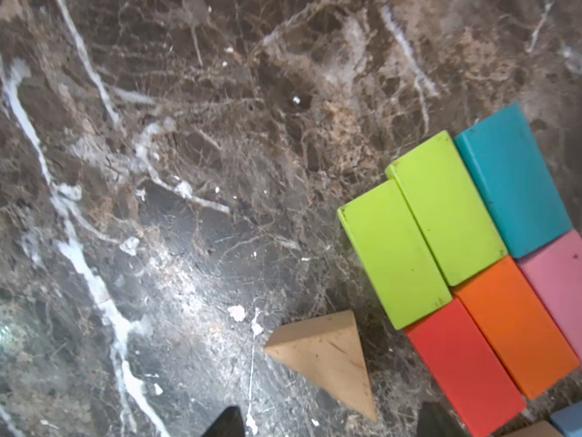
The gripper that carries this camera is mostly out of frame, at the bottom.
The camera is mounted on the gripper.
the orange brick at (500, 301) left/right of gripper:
right
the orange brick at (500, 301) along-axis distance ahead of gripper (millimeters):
50
